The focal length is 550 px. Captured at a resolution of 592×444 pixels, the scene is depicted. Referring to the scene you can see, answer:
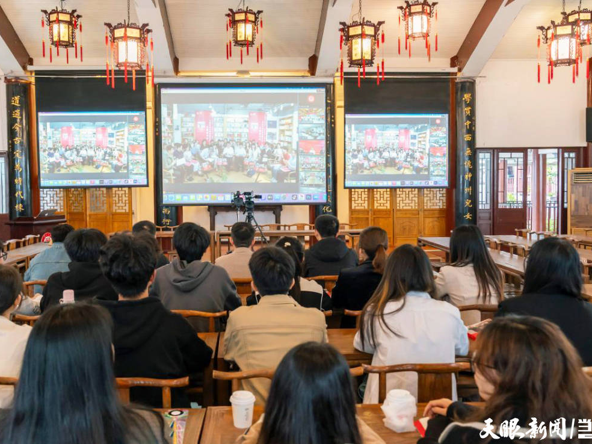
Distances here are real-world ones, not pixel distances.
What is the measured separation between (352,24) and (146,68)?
3.20 metres

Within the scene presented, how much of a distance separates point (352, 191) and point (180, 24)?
3.95 m

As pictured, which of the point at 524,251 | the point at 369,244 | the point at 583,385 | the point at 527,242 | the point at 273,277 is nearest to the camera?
the point at 583,385

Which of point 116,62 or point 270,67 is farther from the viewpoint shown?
point 270,67

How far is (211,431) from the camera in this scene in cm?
154

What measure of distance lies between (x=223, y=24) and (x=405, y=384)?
7.67 metres

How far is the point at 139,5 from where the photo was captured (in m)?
7.65

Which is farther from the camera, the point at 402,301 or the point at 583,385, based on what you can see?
the point at 402,301

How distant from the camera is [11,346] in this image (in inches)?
75.5

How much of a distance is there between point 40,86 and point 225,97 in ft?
9.70

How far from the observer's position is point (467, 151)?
9.23m

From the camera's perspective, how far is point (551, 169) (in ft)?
32.9

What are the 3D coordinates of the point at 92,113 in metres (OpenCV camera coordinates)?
(-3.26, -1.74, 8.86)

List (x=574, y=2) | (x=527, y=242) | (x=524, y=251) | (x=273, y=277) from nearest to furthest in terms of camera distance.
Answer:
(x=273, y=277), (x=524, y=251), (x=527, y=242), (x=574, y=2)

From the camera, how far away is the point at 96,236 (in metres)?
3.14

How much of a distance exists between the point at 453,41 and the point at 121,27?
5339 millimetres

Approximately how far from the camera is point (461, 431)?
3.84 ft

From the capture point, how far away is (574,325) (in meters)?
2.13

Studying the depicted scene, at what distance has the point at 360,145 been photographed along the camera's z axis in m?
9.17

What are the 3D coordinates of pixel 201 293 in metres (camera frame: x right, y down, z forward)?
(-0.51, 0.38, 2.96)

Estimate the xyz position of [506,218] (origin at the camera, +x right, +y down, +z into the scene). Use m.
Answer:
(3.70, -0.06, 9.70)

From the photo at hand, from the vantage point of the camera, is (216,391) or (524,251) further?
(524,251)

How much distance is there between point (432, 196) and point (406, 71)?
7.40 feet
